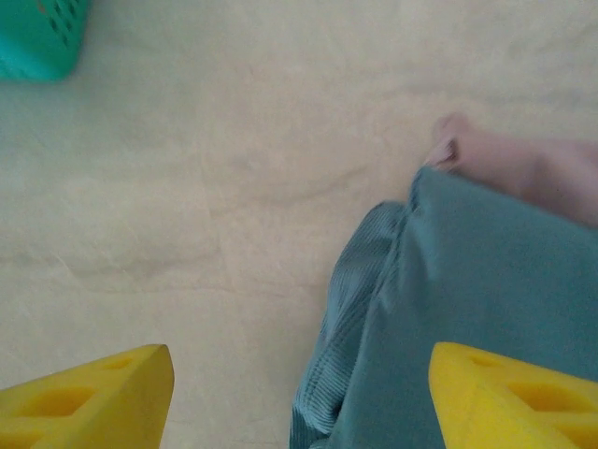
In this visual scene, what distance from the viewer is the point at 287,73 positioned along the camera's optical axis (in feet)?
0.75

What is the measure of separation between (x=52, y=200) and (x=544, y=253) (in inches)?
10.51

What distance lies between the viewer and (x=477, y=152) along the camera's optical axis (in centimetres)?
17.6

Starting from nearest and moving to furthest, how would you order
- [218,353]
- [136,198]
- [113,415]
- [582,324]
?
[113,415] < [582,324] < [218,353] < [136,198]

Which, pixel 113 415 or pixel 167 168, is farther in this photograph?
pixel 167 168

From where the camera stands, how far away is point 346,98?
8.75 inches

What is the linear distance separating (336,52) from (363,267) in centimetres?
13.8

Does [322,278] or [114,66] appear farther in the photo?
[114,66]

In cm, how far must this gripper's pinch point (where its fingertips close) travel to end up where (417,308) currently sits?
7.7

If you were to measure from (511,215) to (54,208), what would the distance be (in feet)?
0.82

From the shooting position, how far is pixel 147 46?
24.1 cm

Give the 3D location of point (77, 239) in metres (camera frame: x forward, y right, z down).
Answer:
(0.221, -0.132, 0.009)

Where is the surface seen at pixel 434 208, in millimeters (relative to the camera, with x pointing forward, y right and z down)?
(154, 59, -7)

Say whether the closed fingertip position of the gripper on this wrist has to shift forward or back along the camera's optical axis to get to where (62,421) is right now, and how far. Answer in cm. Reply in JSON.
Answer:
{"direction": "back", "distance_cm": 3.4}

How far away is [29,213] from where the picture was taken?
227mm

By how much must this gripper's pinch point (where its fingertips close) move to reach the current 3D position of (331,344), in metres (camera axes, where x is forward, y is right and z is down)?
(0.074, 0.015, 0.019)

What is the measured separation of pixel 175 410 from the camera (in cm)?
19.9

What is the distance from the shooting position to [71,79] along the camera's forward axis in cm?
24.1

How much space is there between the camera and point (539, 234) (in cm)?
15.0

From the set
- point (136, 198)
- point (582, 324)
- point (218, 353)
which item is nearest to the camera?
point (582, 324)

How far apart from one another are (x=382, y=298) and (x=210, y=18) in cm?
21.0

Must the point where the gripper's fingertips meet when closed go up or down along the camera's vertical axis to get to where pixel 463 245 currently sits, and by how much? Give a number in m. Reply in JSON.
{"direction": "up", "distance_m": 0.027}

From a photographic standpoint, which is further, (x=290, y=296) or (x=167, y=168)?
(x=167, y=168)

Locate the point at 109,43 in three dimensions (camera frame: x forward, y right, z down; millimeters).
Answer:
(244, -124, -122)

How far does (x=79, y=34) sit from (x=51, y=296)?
0.550ft

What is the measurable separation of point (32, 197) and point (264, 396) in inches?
7.39

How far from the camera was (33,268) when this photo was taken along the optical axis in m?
0.22
